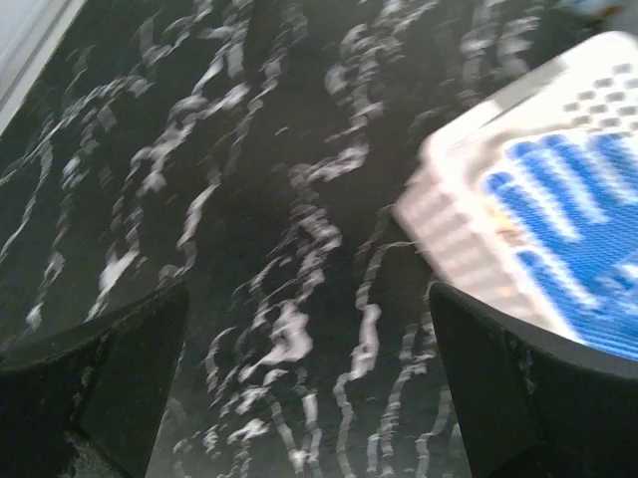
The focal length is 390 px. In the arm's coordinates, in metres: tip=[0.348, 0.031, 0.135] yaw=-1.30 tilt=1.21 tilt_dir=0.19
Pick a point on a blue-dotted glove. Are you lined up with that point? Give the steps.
Blue-dotted glove: pixel (568, 188)
Going straight down, the gripper lands at: (274, 328)
Offset right in the image ≈ 0.214 m
Offset up in the image ≈ 0.105 m
Image right, in the arm's axes = (cos(yaw), sin(yaw)) = (cos(-1.30), sin(-1.30)) = (0.267, -0.964)
Image up, in the arm's axes = (-sin(yaw), cos(yaw)) = (0.964, 0.267)
Move = offset right × image right + offset up × image up = 0.214 × (0.267, -0.964) + 0.105 × (0.964, 0.267) = (0.158, -0.178) m
New position = tip + move = (0.348, 0.031) + (0.158, -0.178) = (0.506, -0.147) m
Length of the move = √(0.158² + (-0.178)²) = 0.238 m
Lined up (within 0.02 m)? 0.238 ≥ 0.02, so no
